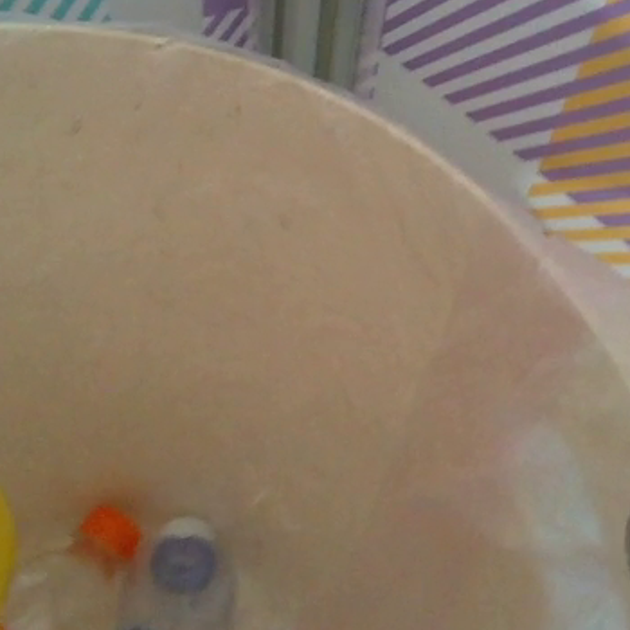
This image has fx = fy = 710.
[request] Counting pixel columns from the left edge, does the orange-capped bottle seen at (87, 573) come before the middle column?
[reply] Yes.
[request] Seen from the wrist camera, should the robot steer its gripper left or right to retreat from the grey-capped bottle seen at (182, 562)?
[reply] Right.
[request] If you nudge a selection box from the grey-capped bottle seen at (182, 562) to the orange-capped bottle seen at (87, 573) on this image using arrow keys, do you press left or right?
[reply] Left.
